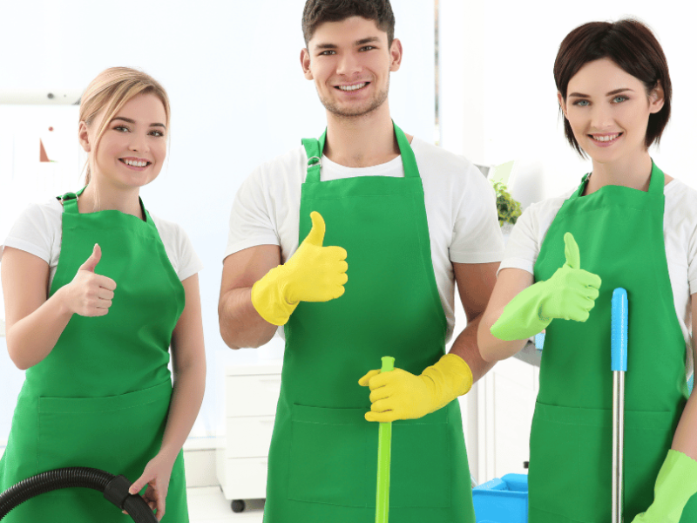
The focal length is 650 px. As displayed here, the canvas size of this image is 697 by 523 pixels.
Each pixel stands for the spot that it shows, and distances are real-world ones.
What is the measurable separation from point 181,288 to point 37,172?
6.95 ft

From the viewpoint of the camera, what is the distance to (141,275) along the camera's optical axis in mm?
1462

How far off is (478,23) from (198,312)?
293cm

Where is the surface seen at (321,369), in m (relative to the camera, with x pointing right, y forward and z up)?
(-0.05, 1.33, -0.22)

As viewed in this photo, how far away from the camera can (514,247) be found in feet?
4.10

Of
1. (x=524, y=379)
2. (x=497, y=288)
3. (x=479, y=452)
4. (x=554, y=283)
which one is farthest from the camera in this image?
(x=479, y=452)

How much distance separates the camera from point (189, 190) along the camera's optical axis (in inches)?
156

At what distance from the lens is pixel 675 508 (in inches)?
40.2

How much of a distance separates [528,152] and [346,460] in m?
2.16

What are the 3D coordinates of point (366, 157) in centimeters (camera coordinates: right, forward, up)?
(4, 141, 23)

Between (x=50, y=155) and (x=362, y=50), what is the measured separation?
2.46m

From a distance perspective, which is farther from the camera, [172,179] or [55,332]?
[172,179]

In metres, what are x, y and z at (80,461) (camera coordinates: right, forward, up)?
(-0.57, 1.38, -0.43)

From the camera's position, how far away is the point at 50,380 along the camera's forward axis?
1.39 metres

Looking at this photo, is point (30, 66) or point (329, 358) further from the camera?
point (30, 66)

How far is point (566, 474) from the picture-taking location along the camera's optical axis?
115cm

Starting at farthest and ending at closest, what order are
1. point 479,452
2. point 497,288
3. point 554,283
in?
point 479,452 → point 497,288 → point 554,283

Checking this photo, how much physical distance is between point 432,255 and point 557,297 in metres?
0.39

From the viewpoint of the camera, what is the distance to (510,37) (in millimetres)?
3316

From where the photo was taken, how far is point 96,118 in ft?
4.89

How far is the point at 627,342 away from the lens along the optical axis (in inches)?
44.5

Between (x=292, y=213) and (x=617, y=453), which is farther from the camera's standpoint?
(x=292, y=213)

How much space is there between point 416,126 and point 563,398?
3374 mm
